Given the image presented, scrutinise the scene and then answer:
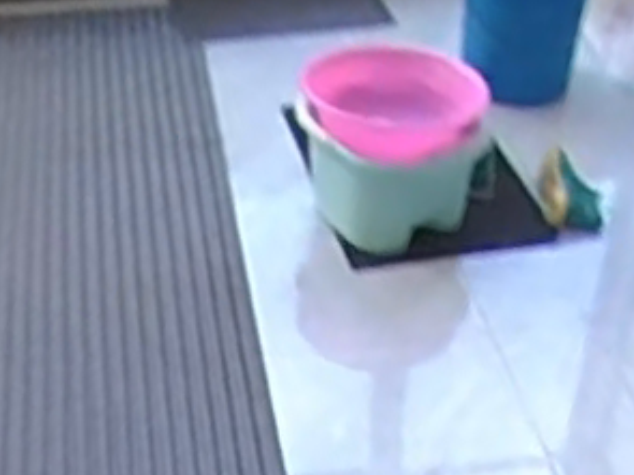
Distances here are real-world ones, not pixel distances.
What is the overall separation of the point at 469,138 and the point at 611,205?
38.5 cm

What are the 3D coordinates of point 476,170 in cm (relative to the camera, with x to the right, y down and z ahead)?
(34.4, -14.3, 276.0)

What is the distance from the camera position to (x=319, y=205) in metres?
2.705

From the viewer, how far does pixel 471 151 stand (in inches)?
107.43

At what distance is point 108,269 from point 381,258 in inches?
23.05

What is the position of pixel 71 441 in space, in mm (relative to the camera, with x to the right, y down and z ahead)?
(-425, 353, 2099)

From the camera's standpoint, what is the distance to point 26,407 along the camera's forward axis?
2.155 metres

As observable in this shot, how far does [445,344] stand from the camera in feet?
8.300

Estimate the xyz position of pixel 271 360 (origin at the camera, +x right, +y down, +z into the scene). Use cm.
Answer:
(-9.1, 24.3, 243.9)

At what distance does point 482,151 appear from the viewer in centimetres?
277.3

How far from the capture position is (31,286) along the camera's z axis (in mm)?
2460

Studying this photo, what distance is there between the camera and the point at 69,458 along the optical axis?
81.23 inches

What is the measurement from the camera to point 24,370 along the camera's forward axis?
7.356 feet

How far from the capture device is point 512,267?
267.2 centimetres

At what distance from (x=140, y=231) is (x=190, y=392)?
521 millimetres

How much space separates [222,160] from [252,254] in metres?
0.416
